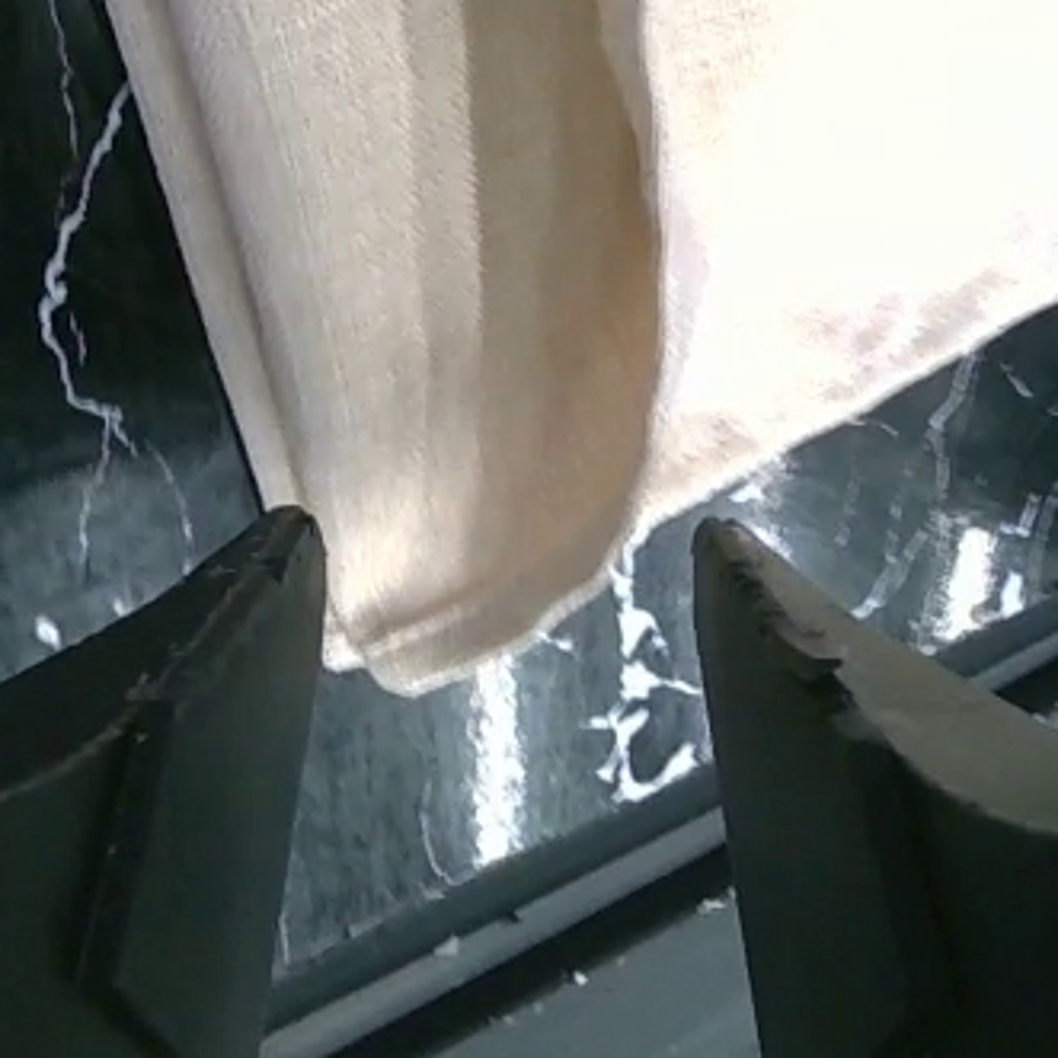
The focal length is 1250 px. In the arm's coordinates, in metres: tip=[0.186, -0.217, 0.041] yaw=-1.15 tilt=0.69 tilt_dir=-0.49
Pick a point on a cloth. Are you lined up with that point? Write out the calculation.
Cloth: at (660, 14)
Going straight down, the gripper lands at: (398, 443)
Gap right in the image ≈ 0.043 m
Gap up in the image ≈ 0.054 m
Image right, in the arm's axes = (cos(yaw), sin(yaw)) = (cos(-1.15), sin(-1.15)) = (0.408, -0.913)
Image up, in the arm's axes = (-sin(yaw), cos(yaw)) = (0.913, 0.408)
Move = gap right · image right + gap up · image up = 0.043 · (0.408, -0.913) + 0.054 · (0.913, 0.408) = (0.067, -0.017) m
Target = tip + move = (0.186, -0.217) + (0.067, -0.017) = (0.253, -0.234) m
Length of the move = √(0.067² + (-0.017)²) = 0.069 m
Lined up (within 0.02 m)? 0.069 ≥ 0.02, so no
